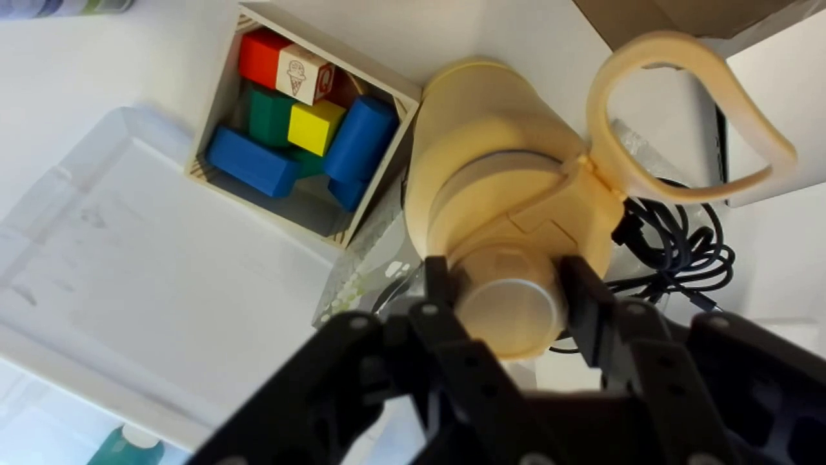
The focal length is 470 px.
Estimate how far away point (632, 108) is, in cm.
38.5
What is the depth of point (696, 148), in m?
0.398
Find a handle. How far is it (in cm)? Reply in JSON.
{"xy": [658, 47], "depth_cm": 12.7}
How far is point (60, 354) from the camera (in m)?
0.363
